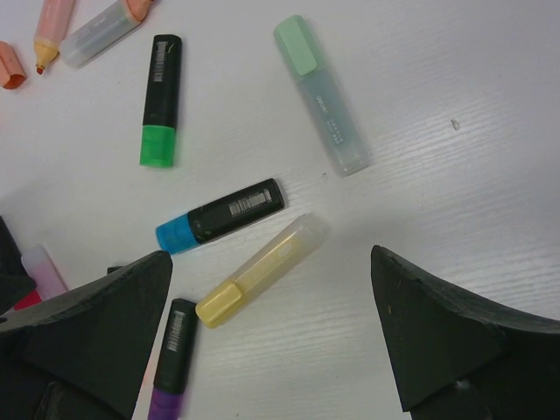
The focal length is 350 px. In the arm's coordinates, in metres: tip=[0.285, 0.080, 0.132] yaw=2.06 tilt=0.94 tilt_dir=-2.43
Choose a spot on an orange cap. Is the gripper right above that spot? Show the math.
Orange cap: at (12, 74)
Where the gripper would land: (317, 243)
Gap right in the picture ~ -0.277 m
Gap up in the picture ~ 0.154 m
Picture right, in the arm's axes = (cos(yaw), sin(yaw)) = (cos(2.06), sin(2.06)) = (-0.470, 0.883)
Picture up, in the arm's axes = (-sin(yaw), cos(yaw)) = (-0.883, -0.470)
Move = gap right * picture right + gap up * picture up = -0.277 * (-0.470, 0.883) + 0.154 * (-0.883, -0.470) = (-0.006, -0.317) m
New position = tip + move = (0.285, 0.080) + (-0.006, -0.317) = (0.279, -0.237) m
Distance to move = sqrt((-0.006)**2 + (-0.317)**2) = 0.317 m
Lined up (within 0.02 m)? 0.317 >= 0.02, so no
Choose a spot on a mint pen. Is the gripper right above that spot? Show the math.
Mint pen: at (296, 41)
Where the gripper would land: (317, 243)
Gap right in the picture ~ -0.009 m
Gap up in the picture ~ 0.141 m
Picture right, in the arm's axes = (cos(yaw), sin(yaw)) = (cos(2.06), sin(2.06)) = (-0.470, 0.883)
Picture up, in the arm's axes = (-sin(yaw), cos(yaw)) = (-0.883, -0.470)
Move = gap right * picture right + gap up * picture up = -0.009 * (-0.470, 0.883) + 0.141 * (-0.883, -0.470) = (-0.120, -0.074) m
New position = tip + move = (0.285, 0.080) + (-0.120, -0.074) = (0.165, 0.006) m
Distance to move = sqrt((-0.120)**2 + (-0.074)**2) = 0.141 m
Lined up (within 0.02 m)? 0.141 >= 0.02, so no
